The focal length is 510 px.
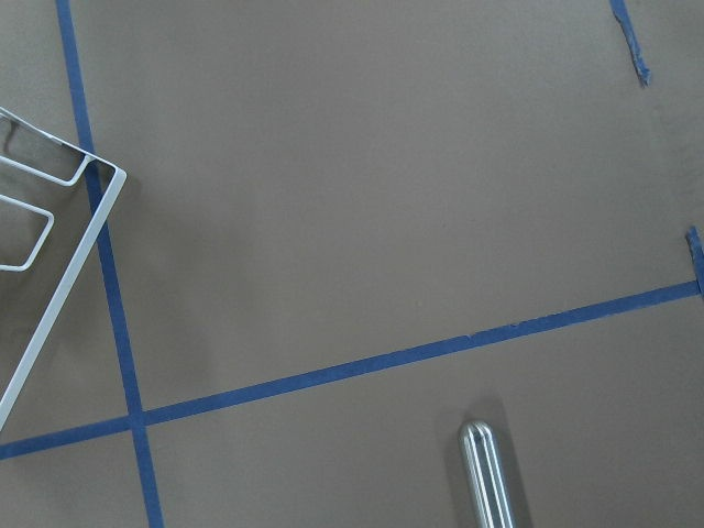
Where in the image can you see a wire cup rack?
[63,288]

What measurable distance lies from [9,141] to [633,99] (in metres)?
0.454

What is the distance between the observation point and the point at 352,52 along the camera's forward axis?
1.230 feet

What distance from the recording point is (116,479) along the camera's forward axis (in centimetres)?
34.8

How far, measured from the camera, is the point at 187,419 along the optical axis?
350 millimetres

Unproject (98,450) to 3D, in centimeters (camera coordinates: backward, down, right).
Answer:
(-35.0, 12.6, -17.4)

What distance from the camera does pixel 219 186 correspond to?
14.45 inches

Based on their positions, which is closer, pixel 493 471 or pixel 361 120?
pixel 493 471

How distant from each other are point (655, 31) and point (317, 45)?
0.807 feet

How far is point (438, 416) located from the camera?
0.346m

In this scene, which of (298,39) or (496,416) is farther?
(298,39)

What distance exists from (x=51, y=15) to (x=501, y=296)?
0.394 meters

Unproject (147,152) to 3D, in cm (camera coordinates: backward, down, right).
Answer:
(-37.1, -8.3, -14.9)

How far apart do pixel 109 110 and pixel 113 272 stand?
0.120 meters

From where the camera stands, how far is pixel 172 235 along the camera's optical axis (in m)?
0.364

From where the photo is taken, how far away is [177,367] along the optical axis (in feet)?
1.163

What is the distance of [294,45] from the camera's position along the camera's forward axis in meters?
0.377
